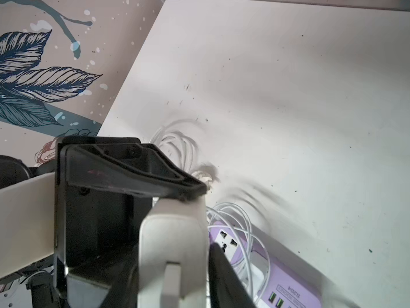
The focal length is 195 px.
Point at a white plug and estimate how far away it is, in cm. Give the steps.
Position in the image: (171, 231)
Opposite edges: (138, 256), (208, 257)
Apparent size = √((208 - 138)² + (257 - 256)²) = 70 px
True size ≈ 2.7 cm
Depth = focal length · true size / apparent size = 195 · 2.7 / 70 = 7.5 cm
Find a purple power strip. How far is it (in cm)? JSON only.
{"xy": [288, 288], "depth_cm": 25.4}
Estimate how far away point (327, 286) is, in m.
0.257
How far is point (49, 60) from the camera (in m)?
0.507
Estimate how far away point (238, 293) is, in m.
0.064
